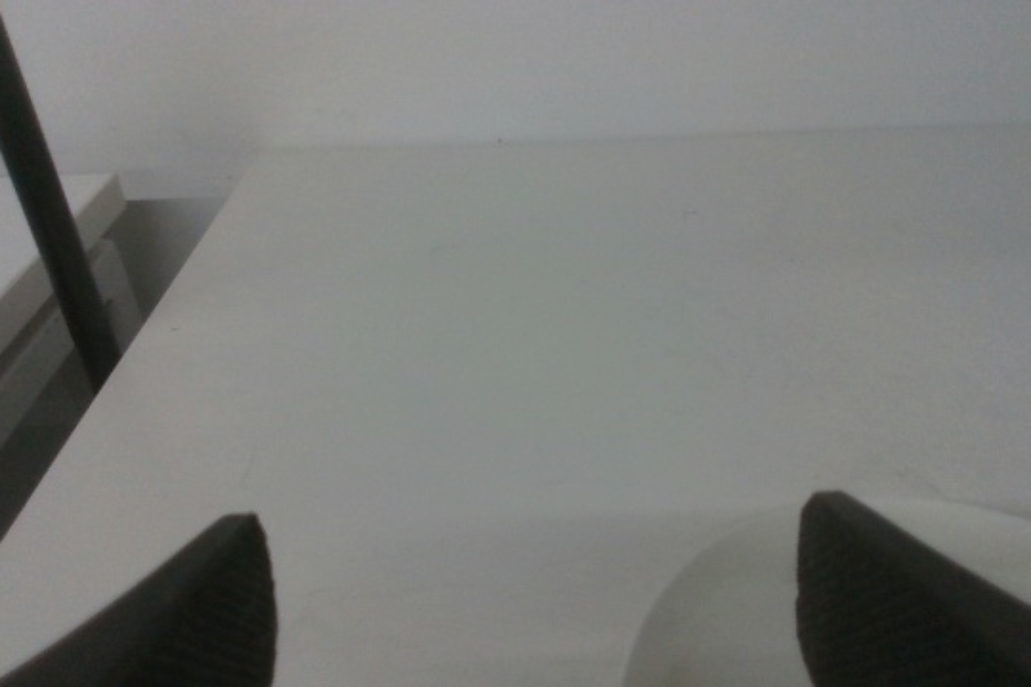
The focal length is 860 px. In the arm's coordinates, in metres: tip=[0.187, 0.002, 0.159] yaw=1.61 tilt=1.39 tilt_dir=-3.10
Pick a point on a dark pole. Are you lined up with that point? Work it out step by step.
Dark pole: pixel (60, 228)
Where the gripper would land, going straight down: below the image
Offset right in the image ≈ -0.218 m
Offset up in the image ≈ 0.291 m
Image right, in the arm's axes = (cos(yaw), sin(yaw)) = (cos(1.61), sin(1.61)) = (-0.039, 0.999)
Image up, in the arm's axes = (-sin(yaw), cos(yaw)) = (-0.999, -0.039)
Move = offset right × image right + offset up × image up = -0.218 × (-0.039, 0.999) + 0.291 × (-0.999, -0.039) = (-0.282, -0.229) m
Target = tip + move = (0.187, 0.002) + (-0.282, -0.229) = (-0.095, -0.227) m
Length of the move = √((-0.282)² + (-0.229)²) = 0.363 m
Lined up (within 0.02 m)? 0.363 ≥ 0.02, so no
